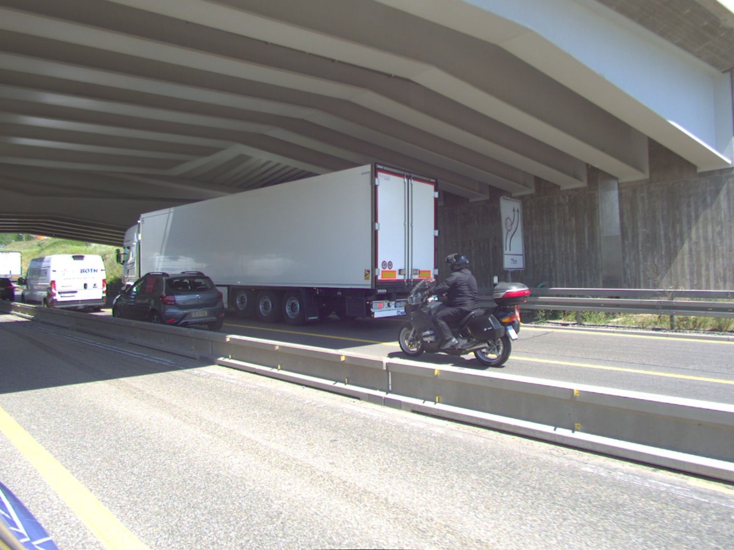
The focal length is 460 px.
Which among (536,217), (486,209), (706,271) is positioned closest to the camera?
(706,271)

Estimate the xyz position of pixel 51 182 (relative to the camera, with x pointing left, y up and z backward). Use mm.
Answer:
(17997, 5117, -26069)

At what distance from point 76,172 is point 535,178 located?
22555mm

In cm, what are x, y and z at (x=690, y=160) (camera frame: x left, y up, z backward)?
(-965, 334, -1364)

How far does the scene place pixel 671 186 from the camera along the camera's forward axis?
47.0 feet

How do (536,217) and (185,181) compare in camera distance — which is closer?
(536,217)

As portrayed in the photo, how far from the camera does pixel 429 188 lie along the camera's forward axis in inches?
445

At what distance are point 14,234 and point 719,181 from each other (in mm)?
44039

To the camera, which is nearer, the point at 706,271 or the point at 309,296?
the point at 309,296

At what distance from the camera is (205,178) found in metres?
26.7

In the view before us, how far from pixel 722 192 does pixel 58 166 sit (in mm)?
31007

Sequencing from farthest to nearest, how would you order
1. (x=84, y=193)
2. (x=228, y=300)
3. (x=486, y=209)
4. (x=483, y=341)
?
(x=84, y=193) > (x=486, y=209) > (x=228, y=300) > (x=483, y=341)

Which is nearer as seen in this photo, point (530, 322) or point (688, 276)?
point (530, 322)

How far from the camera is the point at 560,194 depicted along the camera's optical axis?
16615mm

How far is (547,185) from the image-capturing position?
16886mm

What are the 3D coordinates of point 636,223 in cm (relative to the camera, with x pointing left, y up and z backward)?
(-885, 164, -1499)

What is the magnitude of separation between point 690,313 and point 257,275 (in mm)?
10958

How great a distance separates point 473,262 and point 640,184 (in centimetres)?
1118

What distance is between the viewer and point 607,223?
51.2 ft

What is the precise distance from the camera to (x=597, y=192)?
620 inches

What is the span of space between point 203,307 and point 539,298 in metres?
7.92

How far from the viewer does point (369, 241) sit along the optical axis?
10696 millimetres

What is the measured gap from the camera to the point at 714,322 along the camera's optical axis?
10114 mm
